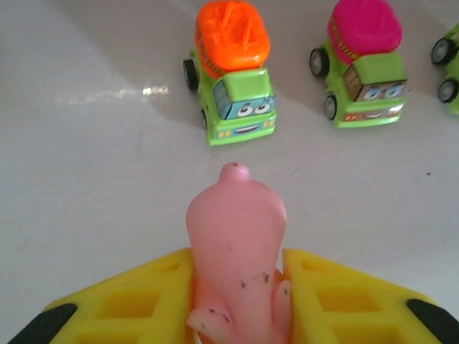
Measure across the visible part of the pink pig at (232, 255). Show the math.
Real size ≈ 1.9 cm
Edges: (193, 256), (277, 255)
Size in pixels = √((277 − 193)² + (256 − 255)²) = 84 px
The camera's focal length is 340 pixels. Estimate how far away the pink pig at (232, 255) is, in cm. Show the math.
Distance = focal length × real size / size in pixels = 340 × 1.9 / 84 = 7.7 cm
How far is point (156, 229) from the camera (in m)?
0.130
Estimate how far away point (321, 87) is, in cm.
16.0
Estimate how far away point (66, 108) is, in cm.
14.2
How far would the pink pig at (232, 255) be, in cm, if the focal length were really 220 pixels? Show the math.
Distance = focal length × real size / size in pixels = 220 × 1.9 / 84 = 5.0 cm
